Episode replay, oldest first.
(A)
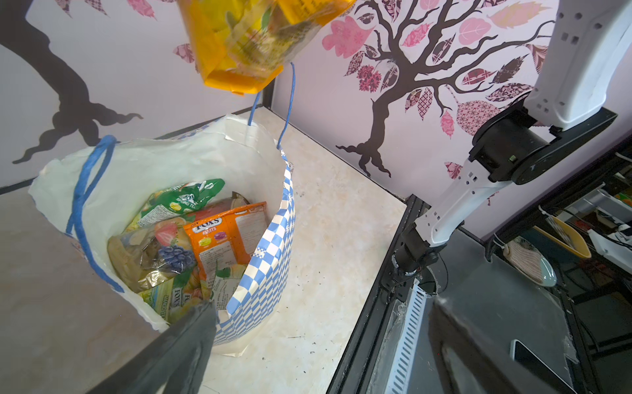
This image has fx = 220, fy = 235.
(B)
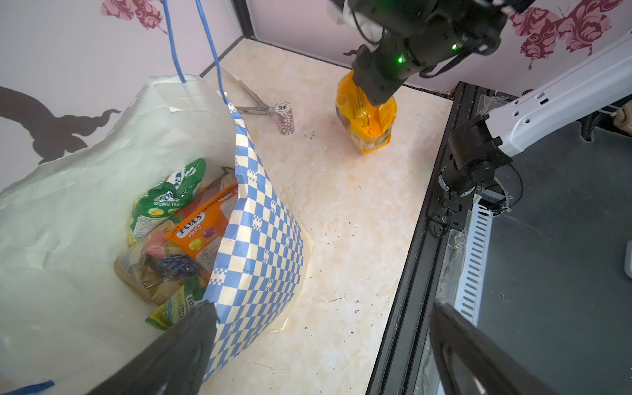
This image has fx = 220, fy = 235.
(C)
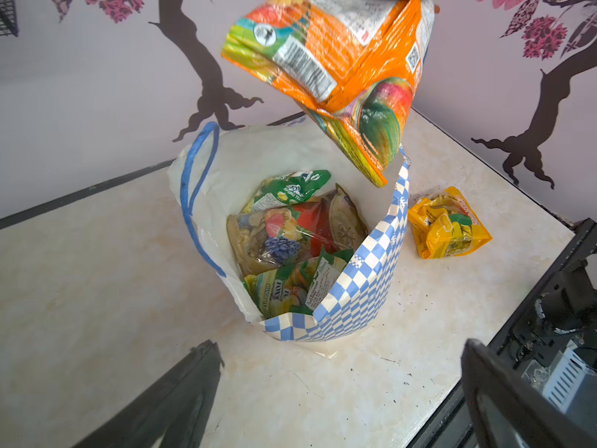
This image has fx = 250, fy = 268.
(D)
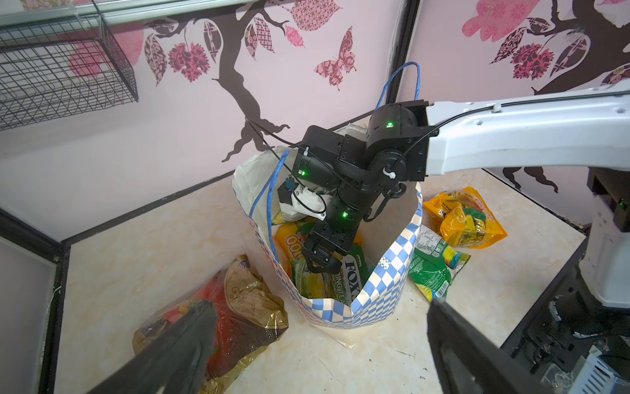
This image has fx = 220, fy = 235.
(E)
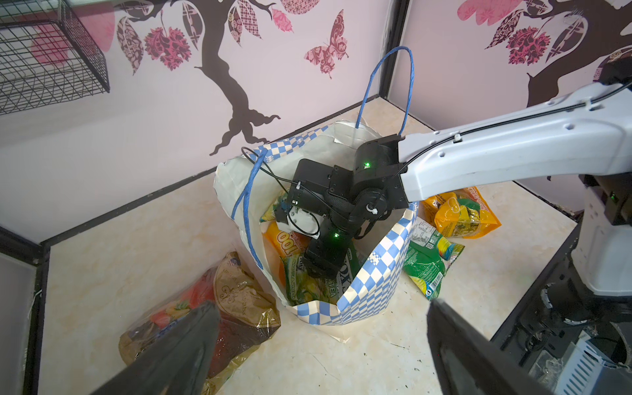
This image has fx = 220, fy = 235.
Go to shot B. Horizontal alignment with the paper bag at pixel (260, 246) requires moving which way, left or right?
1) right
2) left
2
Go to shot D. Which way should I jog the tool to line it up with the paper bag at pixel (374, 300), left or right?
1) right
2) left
1
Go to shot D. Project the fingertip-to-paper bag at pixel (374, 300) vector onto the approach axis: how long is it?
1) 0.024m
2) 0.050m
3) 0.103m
3
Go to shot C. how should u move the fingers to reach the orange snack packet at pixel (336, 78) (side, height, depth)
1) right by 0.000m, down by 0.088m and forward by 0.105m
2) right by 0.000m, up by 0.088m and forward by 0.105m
2
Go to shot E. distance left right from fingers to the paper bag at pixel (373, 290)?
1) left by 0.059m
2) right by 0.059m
2
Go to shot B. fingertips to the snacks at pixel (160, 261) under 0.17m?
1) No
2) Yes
1
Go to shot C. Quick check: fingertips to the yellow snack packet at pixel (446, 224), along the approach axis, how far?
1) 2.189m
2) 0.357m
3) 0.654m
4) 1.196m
2
